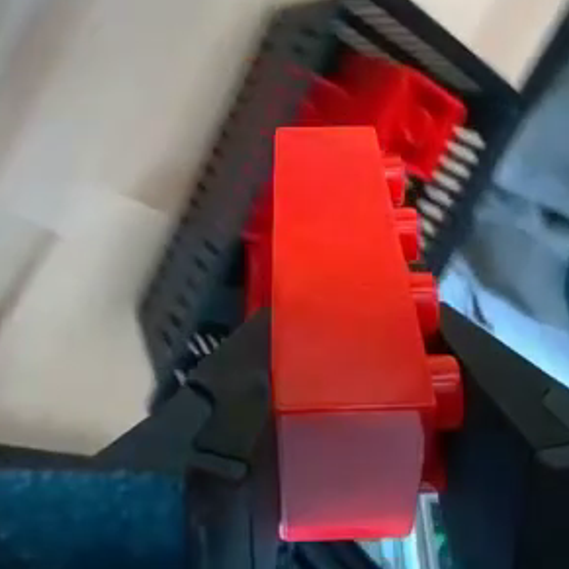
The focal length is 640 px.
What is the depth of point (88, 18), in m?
0.194
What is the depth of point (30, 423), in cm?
23.8
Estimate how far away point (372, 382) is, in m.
0.080
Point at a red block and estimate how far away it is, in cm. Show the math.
Location: (339, 319)
Edge pixels: (270, 334), (423, 334)
Size in pixels = 423 − 270 = 153 px
True size ≈ 2.1 cm
Depth = focal length × true size ÷ size in pixels = 640 × 2.1 ÷ 153 = 8.8 cm
